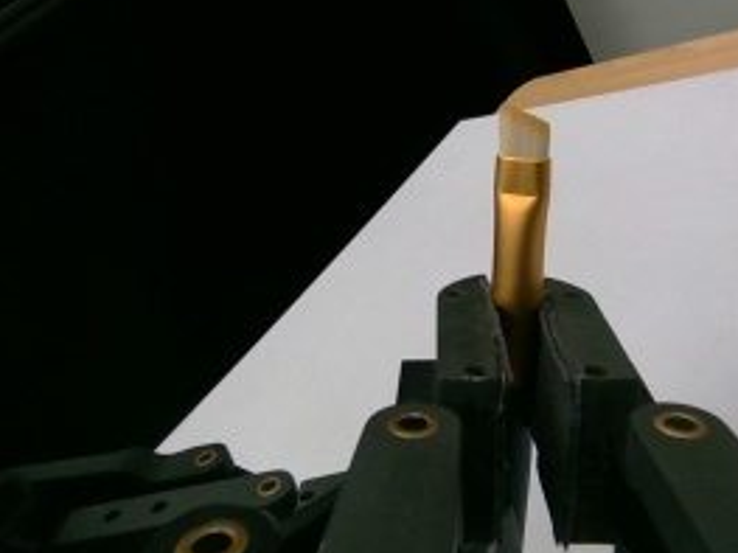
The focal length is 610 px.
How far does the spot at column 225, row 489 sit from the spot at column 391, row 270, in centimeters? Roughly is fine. 36 centimeters.
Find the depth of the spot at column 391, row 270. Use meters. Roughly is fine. 0.47 meters.
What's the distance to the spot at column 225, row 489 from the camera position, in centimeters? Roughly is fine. 12 centimeters.
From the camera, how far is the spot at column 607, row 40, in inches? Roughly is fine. 62 inches.
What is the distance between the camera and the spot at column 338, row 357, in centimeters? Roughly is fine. 43 centimeters.
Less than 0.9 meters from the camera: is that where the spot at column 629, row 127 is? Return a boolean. True
